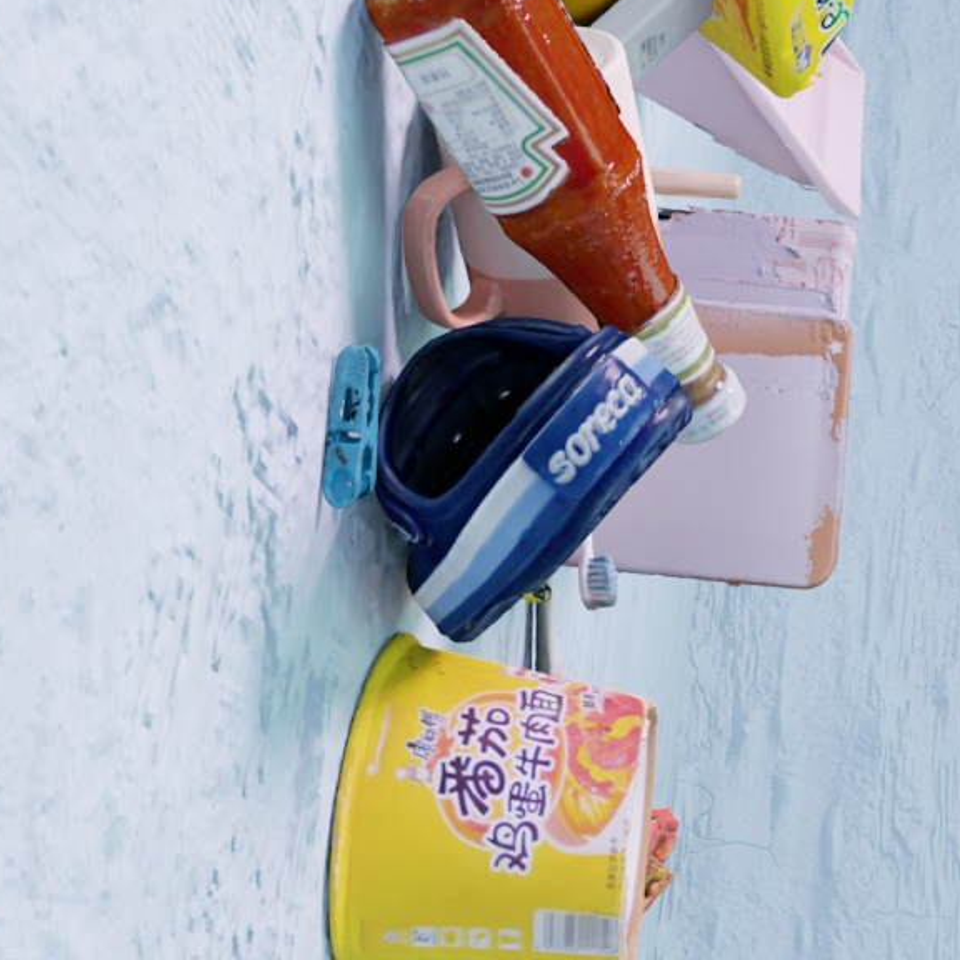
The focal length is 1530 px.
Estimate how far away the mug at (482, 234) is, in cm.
60.7
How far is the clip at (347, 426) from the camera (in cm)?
51.5
